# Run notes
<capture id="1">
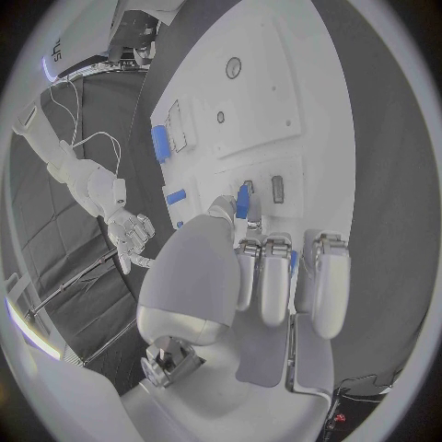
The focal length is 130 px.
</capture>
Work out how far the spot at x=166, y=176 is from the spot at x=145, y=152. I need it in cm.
19.7
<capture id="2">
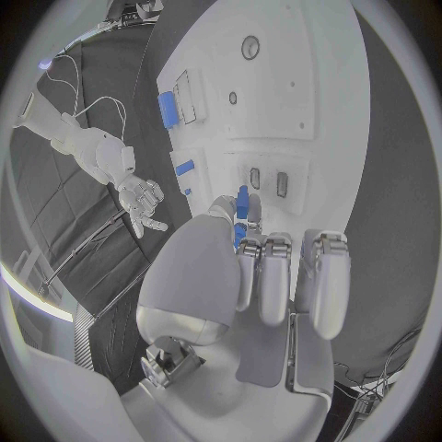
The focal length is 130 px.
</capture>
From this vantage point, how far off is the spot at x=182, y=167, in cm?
22.5
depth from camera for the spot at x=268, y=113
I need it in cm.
10.3
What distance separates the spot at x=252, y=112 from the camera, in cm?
11.4
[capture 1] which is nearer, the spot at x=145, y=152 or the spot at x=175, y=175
spot at x=175, y=175
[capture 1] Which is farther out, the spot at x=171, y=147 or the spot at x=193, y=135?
spot at x=171, y=147
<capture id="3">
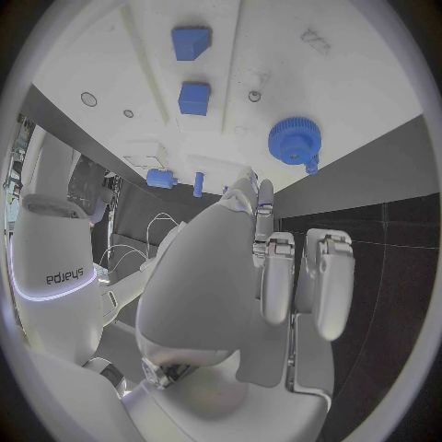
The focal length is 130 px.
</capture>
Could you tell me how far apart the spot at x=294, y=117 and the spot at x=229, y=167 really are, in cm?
12.5
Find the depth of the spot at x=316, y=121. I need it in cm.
8.9
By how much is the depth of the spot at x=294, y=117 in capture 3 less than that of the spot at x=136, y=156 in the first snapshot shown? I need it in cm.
38.6
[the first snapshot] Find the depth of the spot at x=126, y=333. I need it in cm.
68.8
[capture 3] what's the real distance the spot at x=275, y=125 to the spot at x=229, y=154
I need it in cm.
8.5
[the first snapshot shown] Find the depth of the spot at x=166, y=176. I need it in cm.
30.1
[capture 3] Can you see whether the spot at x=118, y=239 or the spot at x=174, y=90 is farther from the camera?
spot at x=118, y=239
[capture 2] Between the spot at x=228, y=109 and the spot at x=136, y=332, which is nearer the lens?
spot at x=228, y=109
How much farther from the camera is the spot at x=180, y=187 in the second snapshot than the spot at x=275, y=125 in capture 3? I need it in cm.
23.0
